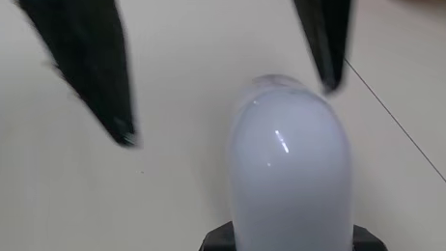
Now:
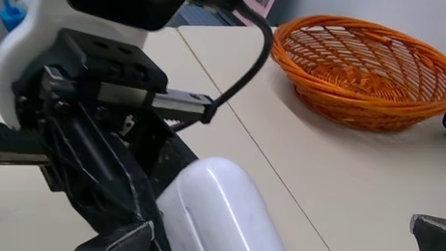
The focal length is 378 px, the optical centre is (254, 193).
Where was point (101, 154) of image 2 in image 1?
moved
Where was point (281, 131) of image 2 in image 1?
hidden
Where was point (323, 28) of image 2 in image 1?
out of view
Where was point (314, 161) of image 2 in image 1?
[392, 36]
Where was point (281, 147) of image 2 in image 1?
hidden
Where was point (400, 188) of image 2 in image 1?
out of view
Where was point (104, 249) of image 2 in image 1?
on the gripper
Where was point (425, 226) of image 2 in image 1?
on the gripper
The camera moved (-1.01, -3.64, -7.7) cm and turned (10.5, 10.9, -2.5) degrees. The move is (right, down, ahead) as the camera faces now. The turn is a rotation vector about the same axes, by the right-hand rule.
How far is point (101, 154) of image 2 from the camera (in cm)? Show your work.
Match in image 1: it moved, so can't triangulate
Depth ≈ 12.5 cm
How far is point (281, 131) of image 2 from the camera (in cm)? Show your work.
Match in image 1: hidden, so can't triangulate
Depth ≈ 50.7 cm
